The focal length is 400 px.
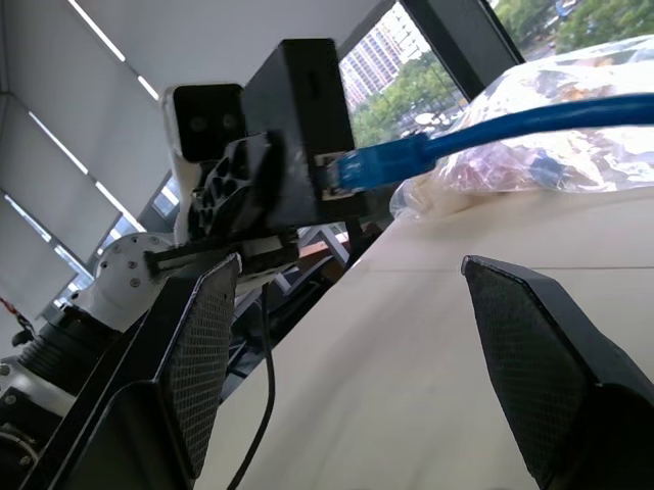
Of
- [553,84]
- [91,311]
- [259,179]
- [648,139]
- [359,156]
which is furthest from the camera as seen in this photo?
[553,84]

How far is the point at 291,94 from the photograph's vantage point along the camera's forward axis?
11.7 centimetres

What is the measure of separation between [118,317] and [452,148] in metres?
0.213

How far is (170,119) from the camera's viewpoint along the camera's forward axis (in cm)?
19.4

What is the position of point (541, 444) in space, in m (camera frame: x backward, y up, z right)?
(-0.069, -0.035, 0.038)

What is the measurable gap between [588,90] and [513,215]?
0.473 ft

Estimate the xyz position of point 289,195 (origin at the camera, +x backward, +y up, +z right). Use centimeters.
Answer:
(-12.7, 1.6, -1.0)

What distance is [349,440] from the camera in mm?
314

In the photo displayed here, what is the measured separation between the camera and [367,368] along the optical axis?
1.244 ft

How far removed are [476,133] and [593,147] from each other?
353 mm

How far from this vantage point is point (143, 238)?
238 millimetres

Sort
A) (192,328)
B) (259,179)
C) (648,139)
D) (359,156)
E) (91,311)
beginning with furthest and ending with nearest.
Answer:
(648,139) → (91,311) → (259,179) → (359,156) → (192,328)

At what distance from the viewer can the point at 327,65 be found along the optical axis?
0.398 ft

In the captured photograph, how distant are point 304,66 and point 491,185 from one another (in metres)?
0.378

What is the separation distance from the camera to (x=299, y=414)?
1.297ft

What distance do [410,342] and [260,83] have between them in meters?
0.288

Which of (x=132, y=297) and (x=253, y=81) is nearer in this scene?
(x=253, y=81)

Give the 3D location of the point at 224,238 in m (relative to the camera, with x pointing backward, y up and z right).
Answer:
(-0.158, 0.003, -0.038)

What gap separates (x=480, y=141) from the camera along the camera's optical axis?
82mm

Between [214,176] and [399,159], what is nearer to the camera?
[399,159]

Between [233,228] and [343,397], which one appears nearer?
[233,228]

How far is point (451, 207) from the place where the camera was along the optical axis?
51.7 centimetres

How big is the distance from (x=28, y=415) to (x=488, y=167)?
0.452 m
